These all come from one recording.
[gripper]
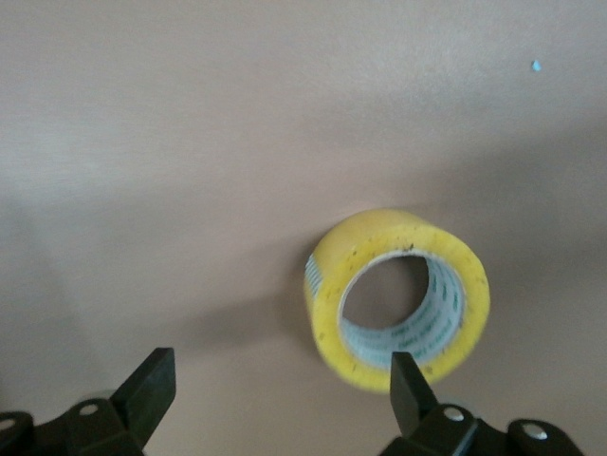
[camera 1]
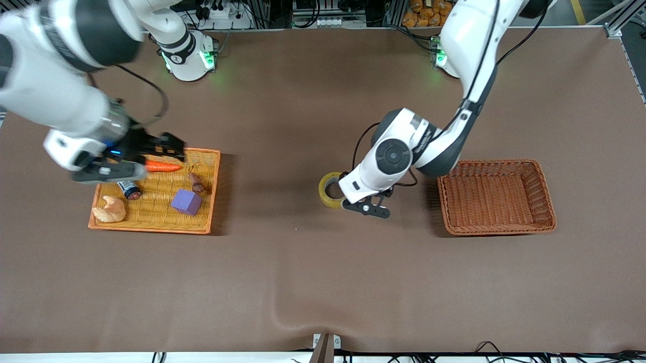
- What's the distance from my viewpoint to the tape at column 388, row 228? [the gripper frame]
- 20.9 cm.
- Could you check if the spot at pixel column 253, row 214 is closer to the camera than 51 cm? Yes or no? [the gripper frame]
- Yes.
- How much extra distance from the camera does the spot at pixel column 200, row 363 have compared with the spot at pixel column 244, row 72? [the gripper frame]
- 4.5 cm.
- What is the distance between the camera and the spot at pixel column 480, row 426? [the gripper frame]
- 10.3 cm.
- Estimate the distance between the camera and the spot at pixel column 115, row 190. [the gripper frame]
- 23.2 cm.
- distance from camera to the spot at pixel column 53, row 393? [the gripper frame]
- 26.2 cm.
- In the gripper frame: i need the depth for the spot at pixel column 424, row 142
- 24.7 cm.
